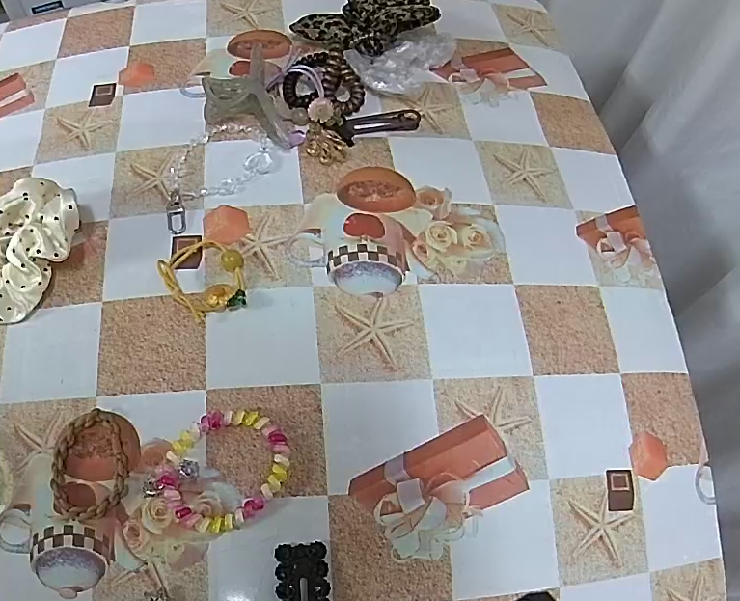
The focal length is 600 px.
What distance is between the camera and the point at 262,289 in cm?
35.9

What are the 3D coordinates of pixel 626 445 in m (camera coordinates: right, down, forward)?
(0.166, 0.082, 0.345)

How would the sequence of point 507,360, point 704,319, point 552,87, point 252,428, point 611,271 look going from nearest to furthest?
point 252,428 → point 507,360 → point 611,271 → point 552,87 → point 704,319

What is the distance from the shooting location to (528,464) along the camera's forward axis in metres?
0.330

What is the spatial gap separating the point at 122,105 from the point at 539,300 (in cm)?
33.6

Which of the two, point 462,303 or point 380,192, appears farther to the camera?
point 380,192

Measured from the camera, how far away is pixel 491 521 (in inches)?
12.30

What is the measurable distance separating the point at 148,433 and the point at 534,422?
22.6 centimetres

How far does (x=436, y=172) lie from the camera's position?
0.420 meters

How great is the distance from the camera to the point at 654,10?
0.618 m

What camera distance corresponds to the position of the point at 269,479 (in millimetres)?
299

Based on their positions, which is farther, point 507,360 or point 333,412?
point 507,360

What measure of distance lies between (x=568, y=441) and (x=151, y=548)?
250 mm

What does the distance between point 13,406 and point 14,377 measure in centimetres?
1.9

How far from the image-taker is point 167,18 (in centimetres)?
46.8

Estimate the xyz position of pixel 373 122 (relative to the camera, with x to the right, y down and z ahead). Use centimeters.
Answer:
(0.7, -13.3, 43.1)

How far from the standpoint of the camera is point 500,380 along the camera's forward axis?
35.2cm

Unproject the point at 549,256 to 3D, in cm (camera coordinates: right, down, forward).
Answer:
(12.4, -3.4, 40.0)

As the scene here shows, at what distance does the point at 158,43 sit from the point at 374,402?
351 mm

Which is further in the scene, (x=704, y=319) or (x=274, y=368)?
(x=704, y=319)

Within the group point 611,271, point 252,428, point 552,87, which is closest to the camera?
point 252,428

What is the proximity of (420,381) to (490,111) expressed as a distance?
24.1 cm

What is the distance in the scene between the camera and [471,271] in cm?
38.4
